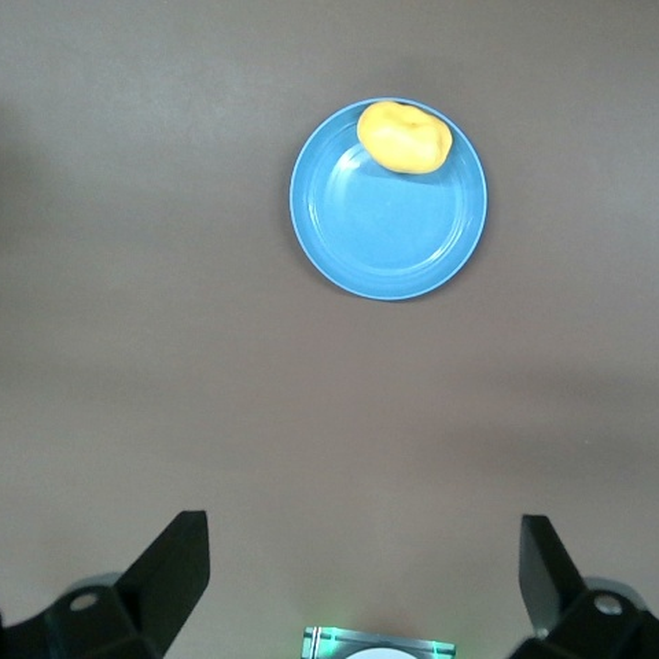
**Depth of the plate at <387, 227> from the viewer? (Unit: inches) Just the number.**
22.0

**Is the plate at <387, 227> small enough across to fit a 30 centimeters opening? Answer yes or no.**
Yes

